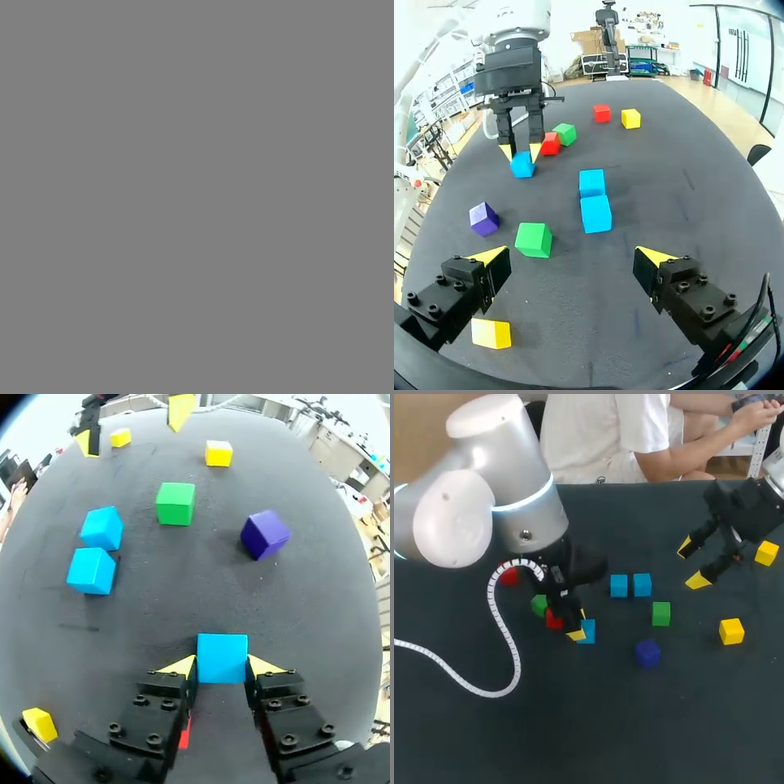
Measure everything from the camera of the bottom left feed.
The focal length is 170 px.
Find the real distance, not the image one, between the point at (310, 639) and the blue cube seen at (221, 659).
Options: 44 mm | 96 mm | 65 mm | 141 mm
96 mm

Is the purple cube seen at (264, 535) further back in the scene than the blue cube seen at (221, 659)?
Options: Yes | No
Yes

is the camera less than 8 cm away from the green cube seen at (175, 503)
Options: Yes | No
No

